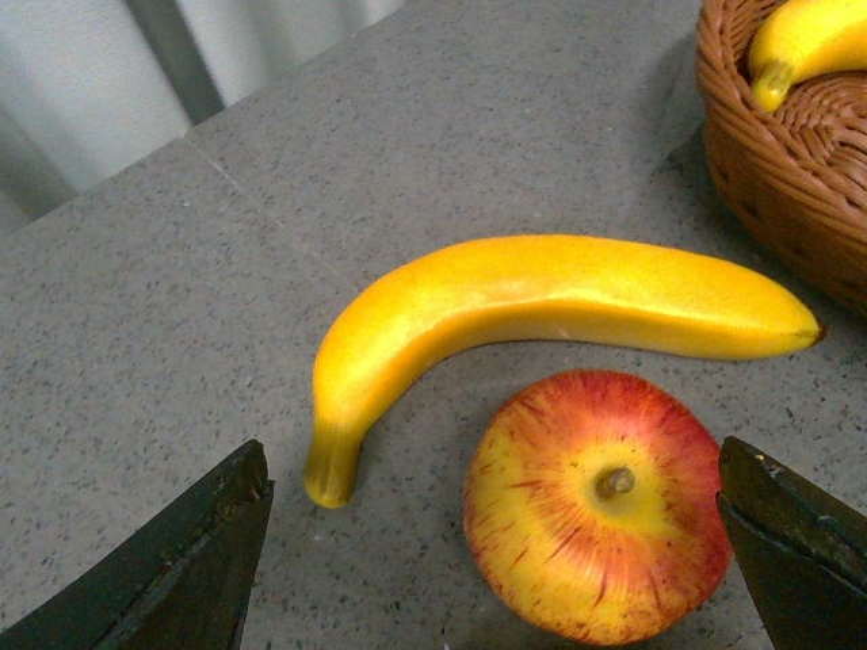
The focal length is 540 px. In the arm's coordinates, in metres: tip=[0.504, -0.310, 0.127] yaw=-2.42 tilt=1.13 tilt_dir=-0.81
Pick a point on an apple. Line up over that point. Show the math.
Apple: at (596, 508)
Spot straight below the gripper: (486, 491)
Gap right in the image: about 0.025 m
Gap up in the image: about -0.005 m
Image right, in the arm's axes = (cos(yaw), sin(yaw)) = (cos(-2.42), sin(-2.42)) = (-0.751, -0.661)
Image up, in the arm's axes = (-sin(yaw), cos(yaw)) = (0.661, -0.751)
Move = gap right * image right + gap up * image up = 0.025 * (-0.751, -0.661) + (-0.005) * (0.661, -0.751) = (-0.022, -0.013) m
Target = tip + move = (0.504, -0.310) + (-0.022, -0.013) = (0.482, -0.323) m
Length of the move = sqrt((-0.022)^2 + (-0.013)^2) = 0.026 m
Lined up to begin with (within 0.02 m)? 0.026 >= 0.02, so no
